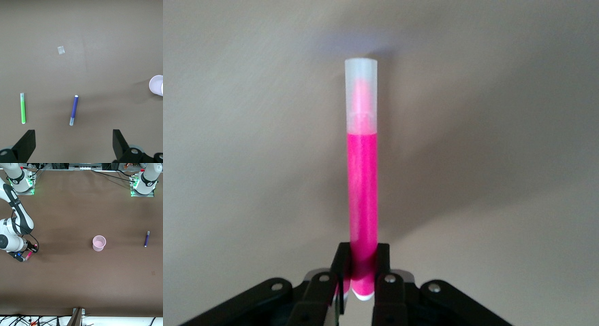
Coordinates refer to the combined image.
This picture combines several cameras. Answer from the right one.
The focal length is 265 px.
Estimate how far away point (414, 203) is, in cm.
17.9
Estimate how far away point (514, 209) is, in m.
0.18
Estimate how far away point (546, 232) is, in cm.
19.0
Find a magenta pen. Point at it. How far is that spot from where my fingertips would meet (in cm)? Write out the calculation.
Where the fingertips would meet: at (365, 259), depth ≈ 16.4 cm
Magenta pen: at (363, 197), depth ≈ 13.2 cm
Ahead = object depth - fingertip depth = 13.2 - 16.4 = -3.2 cm
Right of the fingertips ≈ 0.1 cm
Down from the fingertips ≈ -4.3 cm
Total distance = sqrt(ahead^2 + right^2 + down^2) = sqrt((-3.2)^2 + 0.1^2 + (-4.3)^2) = 5.4 cm
